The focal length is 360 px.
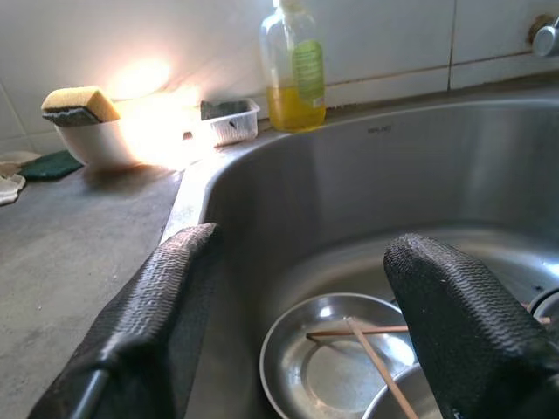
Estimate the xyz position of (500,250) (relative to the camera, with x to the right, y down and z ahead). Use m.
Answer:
(0.290, 0.055, 0.465)

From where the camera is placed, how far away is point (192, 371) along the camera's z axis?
0.235ft

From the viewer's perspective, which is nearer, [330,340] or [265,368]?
[265,368]

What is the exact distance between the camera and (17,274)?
23.2cm

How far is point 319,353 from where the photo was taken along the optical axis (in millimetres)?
379

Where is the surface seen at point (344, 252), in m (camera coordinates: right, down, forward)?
(0.087, 0.060, 0.486)

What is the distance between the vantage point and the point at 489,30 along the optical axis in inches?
18.17

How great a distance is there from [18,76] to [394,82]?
0.479 m

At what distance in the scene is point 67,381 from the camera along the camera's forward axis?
5.5 centimetres

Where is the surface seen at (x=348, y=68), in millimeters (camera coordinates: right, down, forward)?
(89, -186, 465)

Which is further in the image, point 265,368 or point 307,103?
point 307,103

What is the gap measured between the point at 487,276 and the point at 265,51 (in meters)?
0.383

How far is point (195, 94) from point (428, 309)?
445 millimetres

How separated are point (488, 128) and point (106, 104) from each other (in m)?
0.434

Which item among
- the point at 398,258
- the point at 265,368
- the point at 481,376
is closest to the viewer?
the point at 481,376

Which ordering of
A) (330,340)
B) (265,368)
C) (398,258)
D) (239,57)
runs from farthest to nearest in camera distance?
(239,57)
(330,340)
(265,368)
(398,258)

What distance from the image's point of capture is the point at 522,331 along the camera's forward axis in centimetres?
5.8

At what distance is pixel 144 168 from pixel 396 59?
1.139 feet

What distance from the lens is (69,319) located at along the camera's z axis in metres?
0.183

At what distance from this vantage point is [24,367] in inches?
6.28

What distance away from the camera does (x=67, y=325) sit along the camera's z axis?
18.0cm

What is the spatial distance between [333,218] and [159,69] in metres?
0.293
